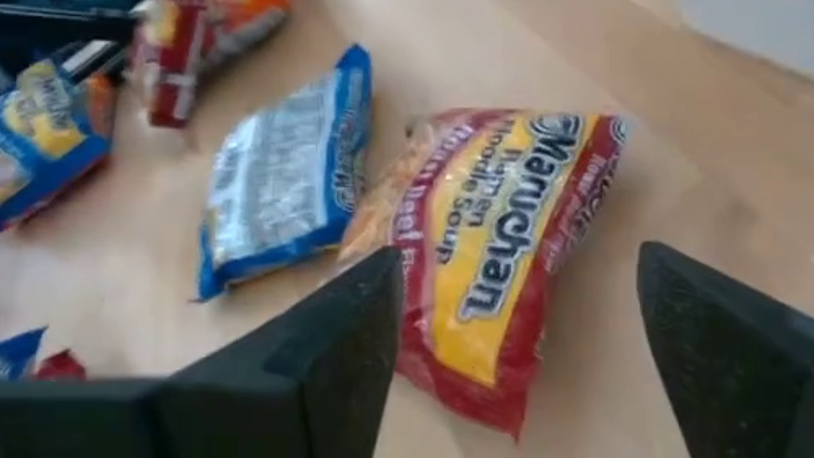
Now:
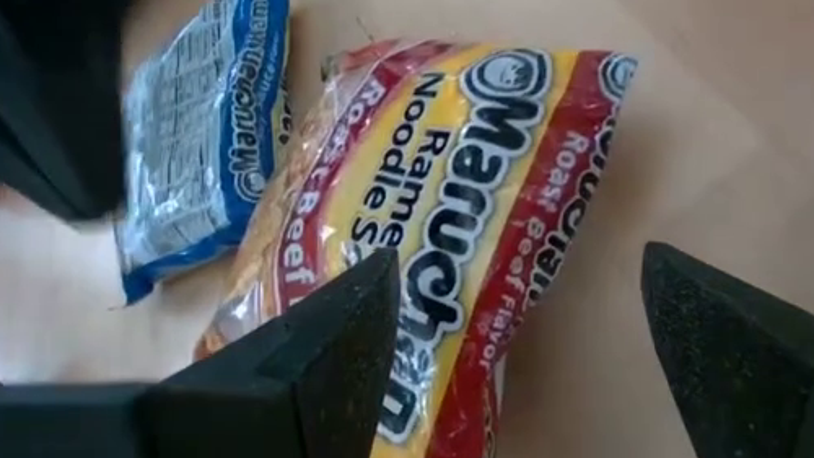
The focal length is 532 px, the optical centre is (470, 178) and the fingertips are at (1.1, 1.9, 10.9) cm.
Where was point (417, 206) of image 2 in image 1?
[501, 188]
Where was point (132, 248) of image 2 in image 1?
[228, 245]
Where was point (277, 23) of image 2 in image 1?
[366, 97]
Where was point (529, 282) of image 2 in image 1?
[570, 233]
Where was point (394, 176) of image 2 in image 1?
[483, 174]
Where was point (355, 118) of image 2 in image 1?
[451, 145]
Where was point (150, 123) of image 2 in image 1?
[258, 155]
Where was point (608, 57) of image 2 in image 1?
[614, 119]
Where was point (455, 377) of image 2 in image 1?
[518, 303]
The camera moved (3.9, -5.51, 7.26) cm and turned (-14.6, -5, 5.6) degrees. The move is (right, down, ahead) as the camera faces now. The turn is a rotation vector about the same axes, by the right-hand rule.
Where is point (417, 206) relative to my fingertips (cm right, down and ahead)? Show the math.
In image 1: (501, 188)
Lens distortion: small
Corrected for the turn = (501, 188) rotated by (14.6, 5, -5.6) degrees = (544, 44)
Shift in y = 44 - 206 = -162 px
Pixels from centre = 44 - 178 = -134 px
Depth = (focal length · move down - pixels from centre · move ahead) / shift = (532 · (-5.51) - (-134) · 7.26) / (-162) = (-2931.32 - (-972.84)) / (-162) = -1958.48 / (-162) = 12.1 cm
Right of the camera = (x - centre x) · depth / focal length = (417 - 470) · 12.1 / 532 = -1.2 cm
Down from the camera = (y - centre y) · depth / focal length = (206 - 178) · 12.1 / 532 = 0.6 cm
From the fingertips = (right, down, depth) - fingertips = (-1.2, 0.6, 12.1) - (1.1, 1.9, 10.9) = (-2.3, -1.3, 1.2) cm
If I closed now, would that point be between the fingertips? no
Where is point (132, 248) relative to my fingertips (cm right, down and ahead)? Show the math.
In image 1: (228, 245)
Lens distortion: small
Corrected for the turn = (228, 245) rotated by (14.6, 5, -5.6) degrees = (284, 129)
Shift in x = 284 - 132 = 152 px
Pixels from centre = 284 - 470 = -186 px
Depth = (focal length · move right - pixels from centre · move ahead) / shift = (532 · 3.9 - (-186) · 7.26) / 152 = (2074.8 - (-1350.36)) / 152 = 3425.16 / 152 = 22.5 cm
Right of the camera ≈ -14.5 cm
Down from the camera ≈ 3.0 cm
From the fingertips = (right, down, depth) - fingertips = (-14.5, 3.0, 22.5) - (1.1, 1.9, 10.9) = (-15.6, 1.1, 11.6) cm
If I closed now, would that point be between the fingertips? no
